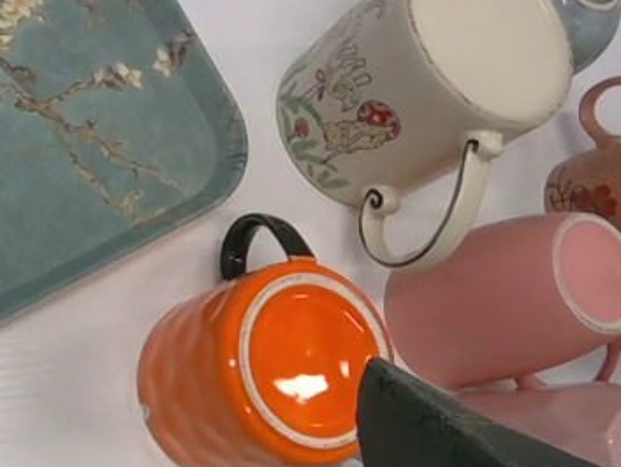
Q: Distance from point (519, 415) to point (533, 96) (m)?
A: About 0.148 m.
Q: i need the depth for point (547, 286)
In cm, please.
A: About 36.8 cm.
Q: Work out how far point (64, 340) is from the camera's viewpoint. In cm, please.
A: About 33.4 cm.
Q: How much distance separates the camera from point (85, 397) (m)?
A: About 0.331 m.
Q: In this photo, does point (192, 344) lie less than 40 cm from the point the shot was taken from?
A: Yep.
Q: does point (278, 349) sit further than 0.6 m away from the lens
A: Nope.
